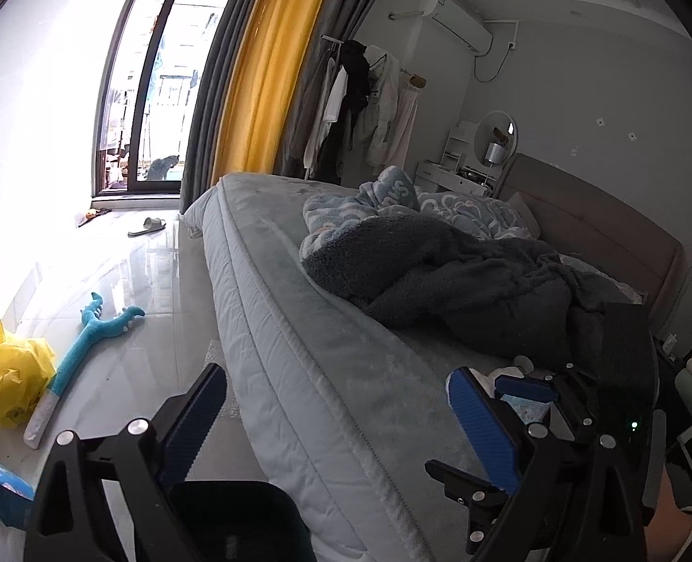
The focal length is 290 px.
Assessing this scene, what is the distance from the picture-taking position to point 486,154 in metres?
2.24

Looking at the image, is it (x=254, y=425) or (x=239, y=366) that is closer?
(x=254, y=425)

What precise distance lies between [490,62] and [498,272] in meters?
2.85

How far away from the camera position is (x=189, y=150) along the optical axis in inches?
58.38

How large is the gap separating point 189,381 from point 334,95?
1692mm

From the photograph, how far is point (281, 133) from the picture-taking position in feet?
5.76

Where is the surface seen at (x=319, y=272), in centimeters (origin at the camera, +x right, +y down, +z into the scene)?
(-4.0, -1.3, 43.5)

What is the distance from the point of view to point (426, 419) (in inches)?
11.11

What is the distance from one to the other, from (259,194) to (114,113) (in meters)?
1.71

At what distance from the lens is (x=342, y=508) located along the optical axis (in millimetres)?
222

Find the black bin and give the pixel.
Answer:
[244,532]

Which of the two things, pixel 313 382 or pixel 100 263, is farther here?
pixel 100 263

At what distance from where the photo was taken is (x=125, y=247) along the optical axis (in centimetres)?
118.0

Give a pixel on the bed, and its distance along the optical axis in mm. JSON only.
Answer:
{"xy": [319, 352], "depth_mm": 352}

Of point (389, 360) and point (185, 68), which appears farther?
point (185, 68)

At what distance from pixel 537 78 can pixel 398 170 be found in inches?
88.50

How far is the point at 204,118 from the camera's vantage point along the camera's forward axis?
141.3cm

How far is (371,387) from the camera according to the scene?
31.1 centimetres

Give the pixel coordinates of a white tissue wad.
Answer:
(494, 376)

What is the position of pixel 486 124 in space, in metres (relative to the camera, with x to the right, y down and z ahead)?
(1.310, -1.461, 2.199)
